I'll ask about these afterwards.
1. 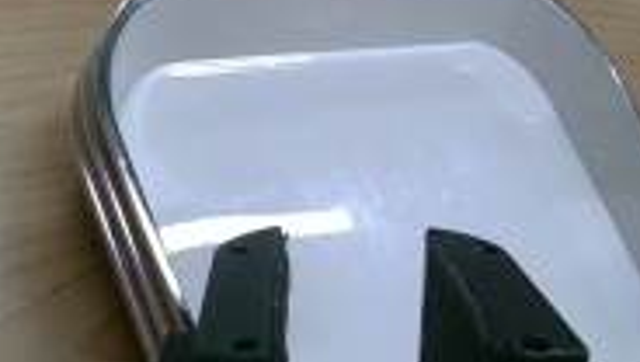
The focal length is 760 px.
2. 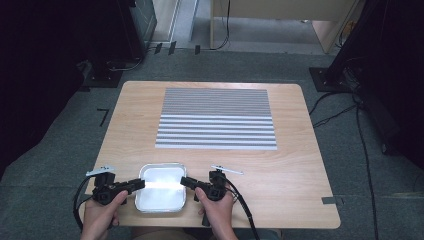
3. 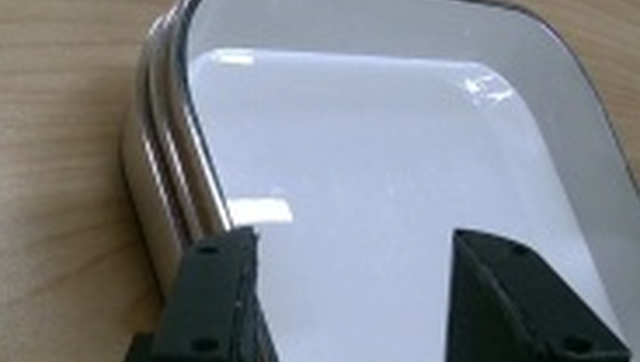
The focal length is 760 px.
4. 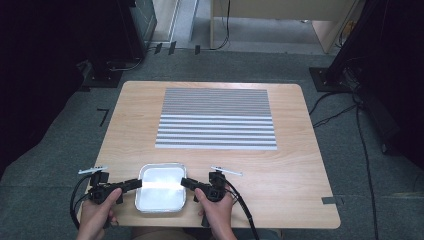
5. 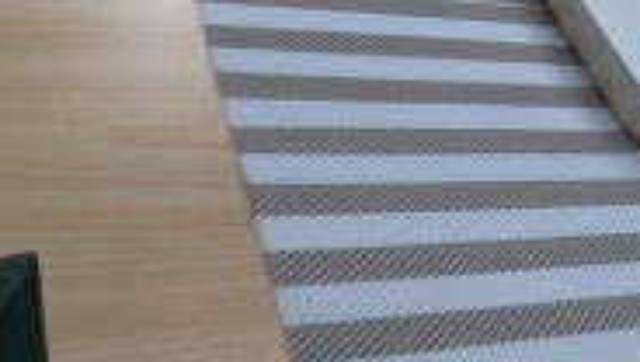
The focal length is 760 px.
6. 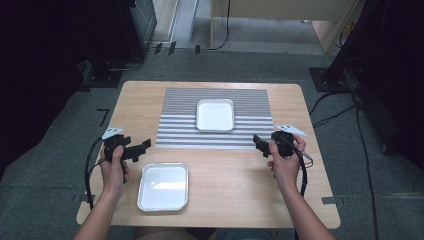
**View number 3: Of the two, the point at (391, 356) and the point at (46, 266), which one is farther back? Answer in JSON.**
{"result": "point at (391, 356)"}

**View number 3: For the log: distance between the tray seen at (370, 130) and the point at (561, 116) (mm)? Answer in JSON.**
{"result_mm": 72}

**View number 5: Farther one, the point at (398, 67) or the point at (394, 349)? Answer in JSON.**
{"result": "point at (398, 67)"}

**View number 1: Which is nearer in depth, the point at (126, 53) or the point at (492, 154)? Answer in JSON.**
{"result": "point at (126, 53)"}

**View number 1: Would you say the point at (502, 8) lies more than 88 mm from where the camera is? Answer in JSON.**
{"result": true}

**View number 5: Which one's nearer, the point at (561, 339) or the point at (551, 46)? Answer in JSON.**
{"result": "point at (561, 339)"}

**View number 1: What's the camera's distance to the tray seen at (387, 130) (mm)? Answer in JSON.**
{"result_mm": 187}

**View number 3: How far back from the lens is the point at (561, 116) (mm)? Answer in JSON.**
{"result_mm": 230}

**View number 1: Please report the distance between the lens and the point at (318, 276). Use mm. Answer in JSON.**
{"result_mm": 159}

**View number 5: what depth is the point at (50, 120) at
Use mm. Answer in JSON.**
{"result_mm": 210}

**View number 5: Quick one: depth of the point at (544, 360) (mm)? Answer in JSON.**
{"result_mm": 210}

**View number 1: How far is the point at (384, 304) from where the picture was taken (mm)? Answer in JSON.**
{"result_mm": 165}

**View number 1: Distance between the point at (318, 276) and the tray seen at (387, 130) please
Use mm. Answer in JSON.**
{"result_mm": 46}

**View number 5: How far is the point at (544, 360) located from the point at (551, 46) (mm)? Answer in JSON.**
{"result_mm": 147}

